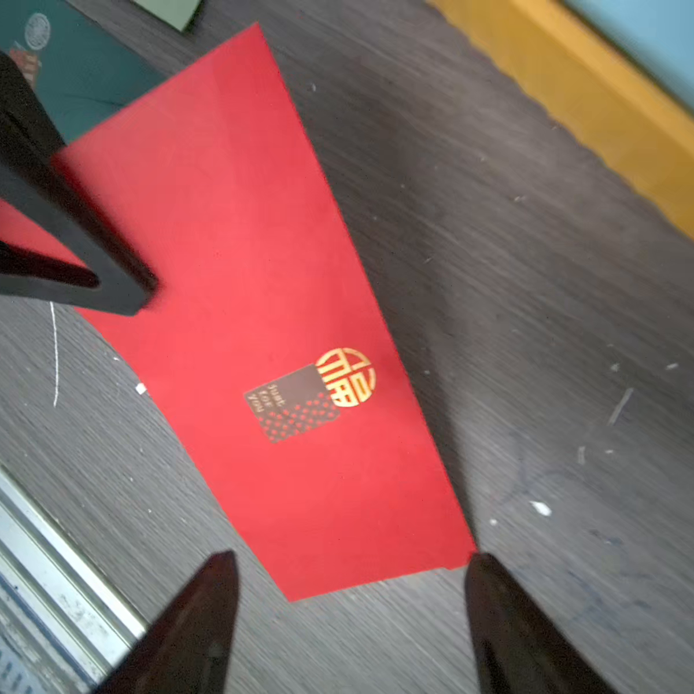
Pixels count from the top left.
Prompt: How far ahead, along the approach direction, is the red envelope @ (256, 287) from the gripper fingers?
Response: Roughly 7.7 cm.

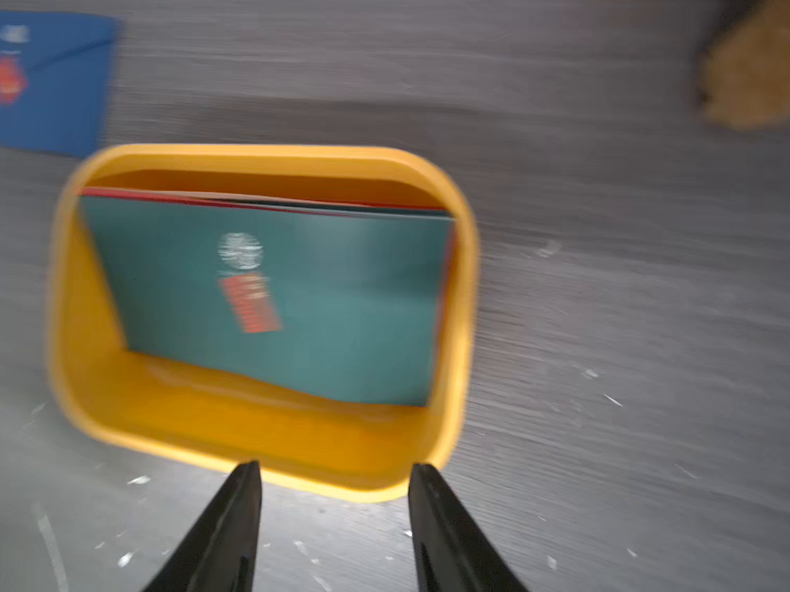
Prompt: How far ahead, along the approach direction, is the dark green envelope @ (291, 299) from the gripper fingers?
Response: Roughly 10.5 cm.

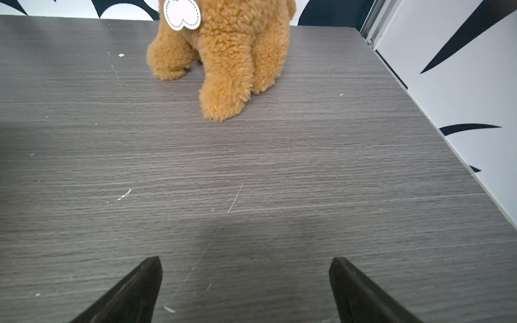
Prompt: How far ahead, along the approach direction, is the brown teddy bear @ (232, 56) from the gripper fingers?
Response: Roughly 13.7 cm.

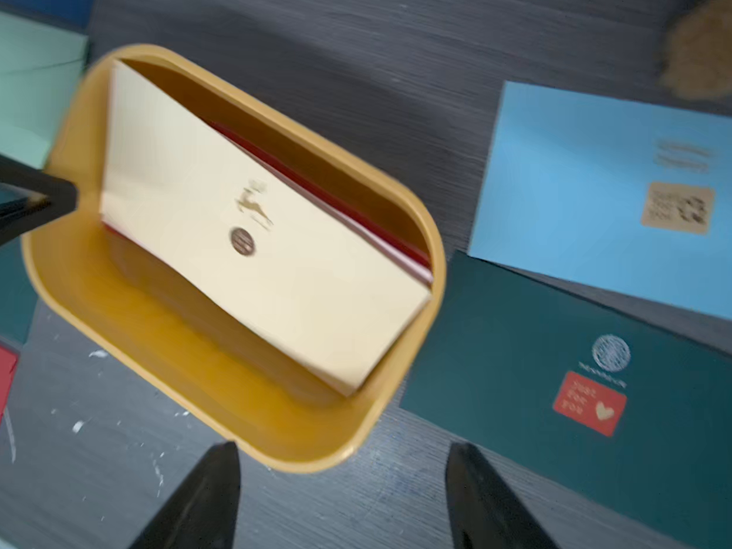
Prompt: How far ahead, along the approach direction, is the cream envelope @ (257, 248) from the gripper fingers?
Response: Roughly 15.0 cm.

